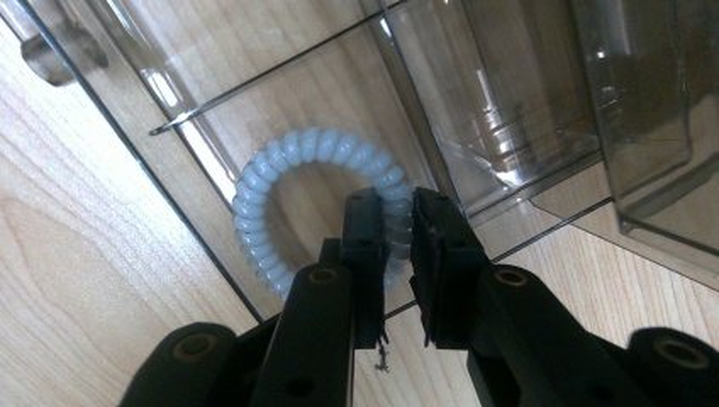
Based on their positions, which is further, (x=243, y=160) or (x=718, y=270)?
(x=243, y=160)

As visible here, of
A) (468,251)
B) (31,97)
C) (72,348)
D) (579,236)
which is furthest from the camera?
(579,236)

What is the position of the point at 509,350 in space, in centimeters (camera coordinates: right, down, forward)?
(2.4, 2.3, 5.8)

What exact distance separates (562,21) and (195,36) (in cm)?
11.2

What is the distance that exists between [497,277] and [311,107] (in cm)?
7.2

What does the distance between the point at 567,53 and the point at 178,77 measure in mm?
122

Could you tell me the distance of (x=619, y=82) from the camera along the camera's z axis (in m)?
0.081

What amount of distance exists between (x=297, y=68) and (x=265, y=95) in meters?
0.012

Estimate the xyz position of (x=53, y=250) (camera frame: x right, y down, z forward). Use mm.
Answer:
(-91, 14, 109)

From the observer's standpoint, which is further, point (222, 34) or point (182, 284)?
point (182, 284)

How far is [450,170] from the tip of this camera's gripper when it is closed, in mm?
33

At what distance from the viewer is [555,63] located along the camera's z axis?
12.2 cm

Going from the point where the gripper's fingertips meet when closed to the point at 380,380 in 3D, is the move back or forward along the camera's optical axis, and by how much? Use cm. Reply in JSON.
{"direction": "forward", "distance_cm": 3.9}

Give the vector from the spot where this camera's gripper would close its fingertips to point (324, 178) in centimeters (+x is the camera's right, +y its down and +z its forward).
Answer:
(-2.0, -1.4, 0.7)

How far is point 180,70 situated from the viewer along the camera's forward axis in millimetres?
101

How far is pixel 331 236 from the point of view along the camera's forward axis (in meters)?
0.126

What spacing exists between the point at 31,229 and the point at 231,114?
0.067 metres

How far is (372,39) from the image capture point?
10.9cm

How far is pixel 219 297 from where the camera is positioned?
12.5 cm

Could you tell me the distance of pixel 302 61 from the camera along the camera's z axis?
107 mm

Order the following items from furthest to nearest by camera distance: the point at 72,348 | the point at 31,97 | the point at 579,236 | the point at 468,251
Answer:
the point at 579,236 > the point at 72,348 > the point at 31,97 > the point at 468,251

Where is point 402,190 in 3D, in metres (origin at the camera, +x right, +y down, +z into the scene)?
(0.011, -0.003, 0.095)

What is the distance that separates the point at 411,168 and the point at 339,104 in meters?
0.032

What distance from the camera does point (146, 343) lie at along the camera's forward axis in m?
0.125

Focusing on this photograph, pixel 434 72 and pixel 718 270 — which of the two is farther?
pixel 434 72

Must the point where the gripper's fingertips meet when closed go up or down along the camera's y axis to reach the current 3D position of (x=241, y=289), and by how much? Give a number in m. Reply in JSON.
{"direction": "down", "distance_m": 0.023}

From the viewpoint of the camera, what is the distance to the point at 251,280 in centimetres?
12.6
